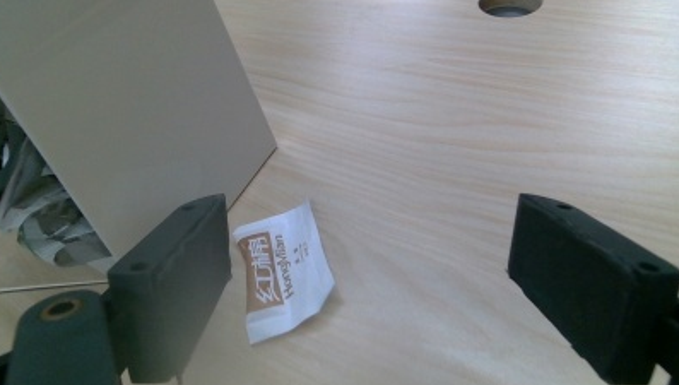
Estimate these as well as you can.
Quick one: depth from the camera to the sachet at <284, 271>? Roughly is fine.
about 20 centimeters

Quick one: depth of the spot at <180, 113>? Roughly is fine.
about 18 centimeters

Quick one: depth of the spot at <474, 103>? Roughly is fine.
about 25 centimeters

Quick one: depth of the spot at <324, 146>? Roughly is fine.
about 25 centimeters

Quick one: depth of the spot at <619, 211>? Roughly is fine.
about 18 centimeters

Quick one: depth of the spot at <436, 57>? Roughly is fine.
about 28 centimeters

